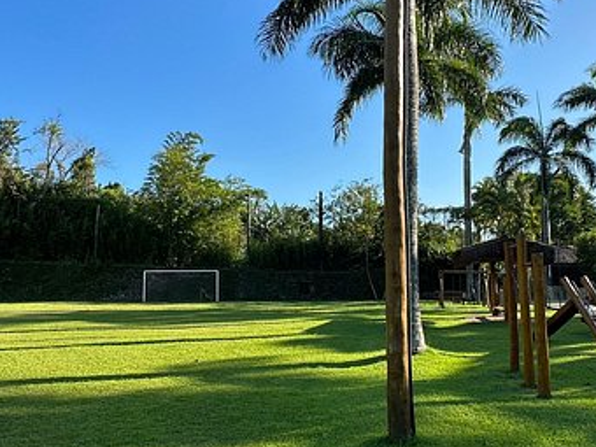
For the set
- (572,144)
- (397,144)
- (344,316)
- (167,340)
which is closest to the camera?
(397,144)

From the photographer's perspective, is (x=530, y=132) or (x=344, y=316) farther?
(x=530, y=132)

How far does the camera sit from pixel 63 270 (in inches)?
1338

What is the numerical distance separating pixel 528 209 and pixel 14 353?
2826 cm

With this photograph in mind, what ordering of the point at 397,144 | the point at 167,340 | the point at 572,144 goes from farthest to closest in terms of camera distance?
1. the point at 572,144
2. the point at 167,340
3. the point at 397,144

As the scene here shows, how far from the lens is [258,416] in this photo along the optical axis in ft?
16.1

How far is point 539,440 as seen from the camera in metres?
3.94

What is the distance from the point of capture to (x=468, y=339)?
36.4ft

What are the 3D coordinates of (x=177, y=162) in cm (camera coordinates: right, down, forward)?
(-679, -351, 3612)

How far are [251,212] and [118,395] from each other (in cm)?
3511

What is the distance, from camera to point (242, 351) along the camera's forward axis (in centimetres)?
913

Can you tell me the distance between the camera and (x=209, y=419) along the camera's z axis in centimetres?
484

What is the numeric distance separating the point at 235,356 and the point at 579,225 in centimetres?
4294

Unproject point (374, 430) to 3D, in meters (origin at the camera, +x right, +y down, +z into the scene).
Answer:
(0.57, 1.50, 4.37)

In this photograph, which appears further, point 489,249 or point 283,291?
point 283,291

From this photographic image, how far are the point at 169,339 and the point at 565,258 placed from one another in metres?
7.81

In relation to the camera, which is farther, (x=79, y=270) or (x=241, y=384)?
(x=79, y=270)

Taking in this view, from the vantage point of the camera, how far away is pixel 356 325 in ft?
45.0

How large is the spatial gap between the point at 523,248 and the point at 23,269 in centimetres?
3271

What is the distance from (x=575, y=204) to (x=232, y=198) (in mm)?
26001

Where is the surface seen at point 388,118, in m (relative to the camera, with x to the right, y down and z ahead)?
(0.63, -0.71, 4.17)

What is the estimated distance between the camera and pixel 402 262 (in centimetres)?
403

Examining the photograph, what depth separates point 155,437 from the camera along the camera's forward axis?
4.32 m
